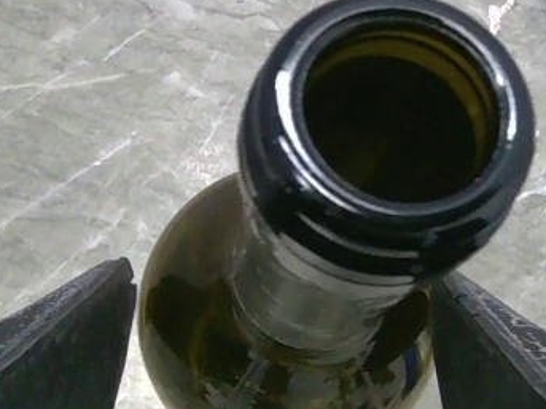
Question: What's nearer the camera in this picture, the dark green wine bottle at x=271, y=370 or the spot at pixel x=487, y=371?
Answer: spot at pixel x=487, y=371

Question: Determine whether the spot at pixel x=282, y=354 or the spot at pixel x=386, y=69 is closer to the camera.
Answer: spot at pixel x=386, y=69

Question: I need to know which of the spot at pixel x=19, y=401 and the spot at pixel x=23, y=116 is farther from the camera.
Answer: spot at pixel x=23, y=116

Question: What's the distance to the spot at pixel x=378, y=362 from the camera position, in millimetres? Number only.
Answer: 151

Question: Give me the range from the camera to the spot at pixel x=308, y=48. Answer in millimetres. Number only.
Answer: 89

